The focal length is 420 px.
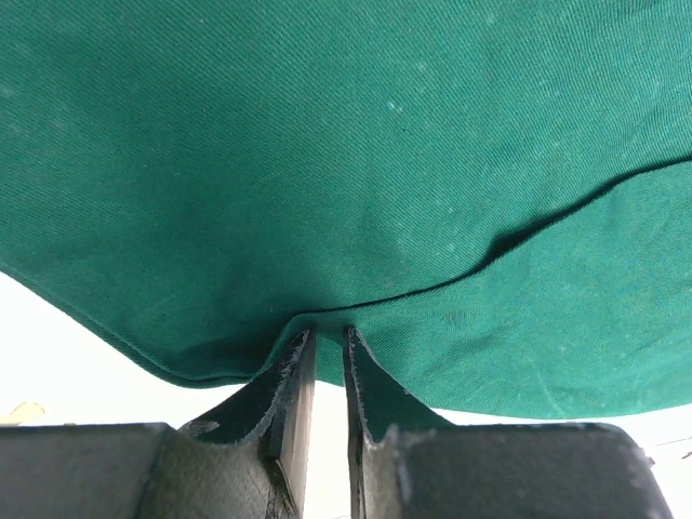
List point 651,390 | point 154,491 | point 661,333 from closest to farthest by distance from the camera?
1. point 154,491
2. point 661,333
3. point 651,390

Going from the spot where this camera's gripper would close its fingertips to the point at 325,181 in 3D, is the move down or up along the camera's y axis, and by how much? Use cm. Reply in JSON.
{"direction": "up", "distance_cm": 4.5}

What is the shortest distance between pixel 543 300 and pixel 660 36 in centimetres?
9.5

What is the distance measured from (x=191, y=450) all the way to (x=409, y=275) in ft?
0.34

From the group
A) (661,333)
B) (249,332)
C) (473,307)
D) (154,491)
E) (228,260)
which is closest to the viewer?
(154,491)

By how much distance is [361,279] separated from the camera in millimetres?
133

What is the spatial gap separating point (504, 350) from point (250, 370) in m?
0.11

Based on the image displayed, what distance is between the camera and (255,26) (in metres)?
0.08

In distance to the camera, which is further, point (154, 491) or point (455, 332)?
point (455, 332)

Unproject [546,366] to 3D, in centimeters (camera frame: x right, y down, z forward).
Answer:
(8.7, 4.6, 18.9)

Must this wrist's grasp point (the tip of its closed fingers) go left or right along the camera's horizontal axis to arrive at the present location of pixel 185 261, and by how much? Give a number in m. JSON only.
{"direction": "left", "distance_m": 0.036}

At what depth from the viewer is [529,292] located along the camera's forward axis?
6.43 inches

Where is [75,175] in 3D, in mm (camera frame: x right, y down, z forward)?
(-58, -18, 87)

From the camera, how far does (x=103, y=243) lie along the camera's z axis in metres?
0.10

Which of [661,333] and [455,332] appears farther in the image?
[661,333]

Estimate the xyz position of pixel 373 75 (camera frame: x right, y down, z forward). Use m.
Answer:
(0.004, -0.041, 0.091)

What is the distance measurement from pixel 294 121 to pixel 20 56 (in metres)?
0.05

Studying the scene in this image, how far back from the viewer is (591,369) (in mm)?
192

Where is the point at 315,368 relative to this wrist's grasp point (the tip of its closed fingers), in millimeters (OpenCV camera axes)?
(-5, 13, 0)

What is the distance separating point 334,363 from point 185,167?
0.309 feet

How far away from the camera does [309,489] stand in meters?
0.26

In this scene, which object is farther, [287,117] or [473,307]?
[473,307]

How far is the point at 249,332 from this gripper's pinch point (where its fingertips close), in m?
0.03

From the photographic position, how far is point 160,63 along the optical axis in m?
0.08

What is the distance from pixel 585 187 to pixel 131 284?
140 mm

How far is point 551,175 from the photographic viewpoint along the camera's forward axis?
129mm

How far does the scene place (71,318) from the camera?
0.11m
